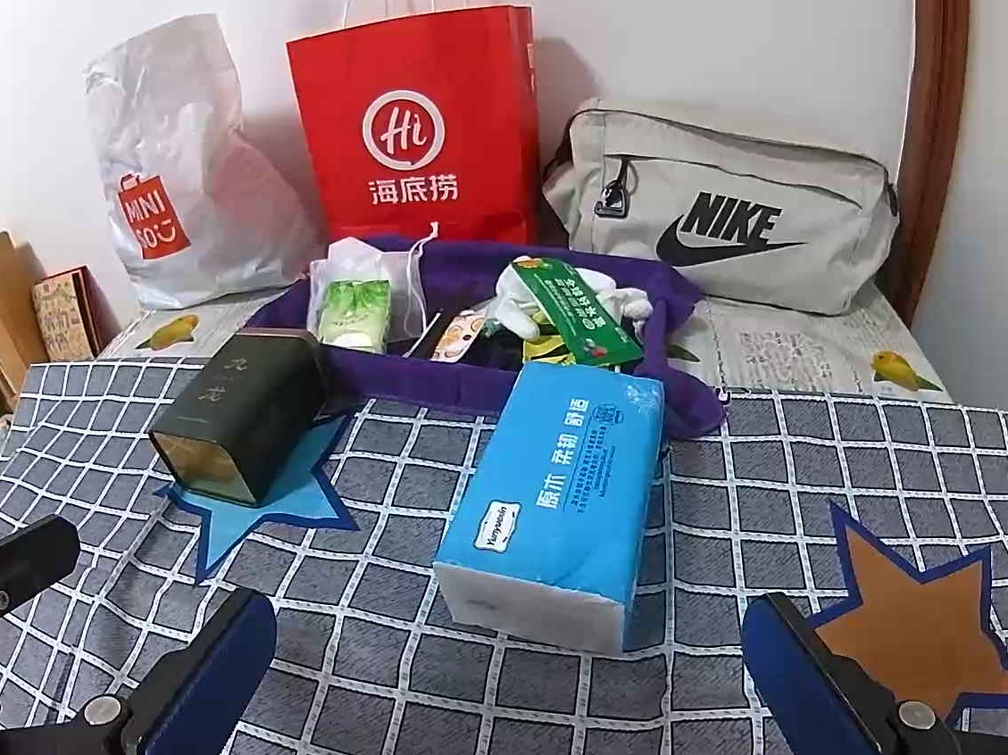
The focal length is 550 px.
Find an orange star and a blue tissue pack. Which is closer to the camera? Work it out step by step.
Orange star: at (919, 633), depth ≈ 23.0 cm
Blue tissue pack: at (557, 494), depth ≈ 25.5 cm
Comparison: 23.0 < 25.5
Answer: orange star
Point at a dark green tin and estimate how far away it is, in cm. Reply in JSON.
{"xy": [245, 422], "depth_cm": 31.7}
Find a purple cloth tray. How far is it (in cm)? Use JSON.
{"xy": [463, 386], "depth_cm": 37.5}
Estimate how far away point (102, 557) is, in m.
0.301
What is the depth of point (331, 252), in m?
0.466
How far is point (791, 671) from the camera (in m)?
0.083
